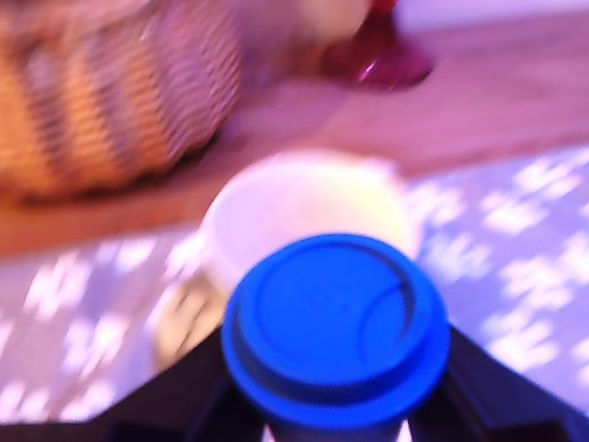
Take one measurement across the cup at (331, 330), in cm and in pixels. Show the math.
Physical span ≈ 3.4 cm
Endpoints: (281, 249), (397, 435)
Span in pixels = √((397 - 281)² + (435 - 249)²) = 219 px
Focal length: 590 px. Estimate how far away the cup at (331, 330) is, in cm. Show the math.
Distance = focal length · physical span / span in pixels = 590 · 3.4 / 219 = 9.2 cm
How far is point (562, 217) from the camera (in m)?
0.339
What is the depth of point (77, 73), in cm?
29.3
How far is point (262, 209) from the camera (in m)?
0.255
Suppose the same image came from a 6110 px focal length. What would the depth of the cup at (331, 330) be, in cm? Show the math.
Distance = focal length · physical span / span in pixels = 6110 · 3.4 / 219 = 94.9 cm
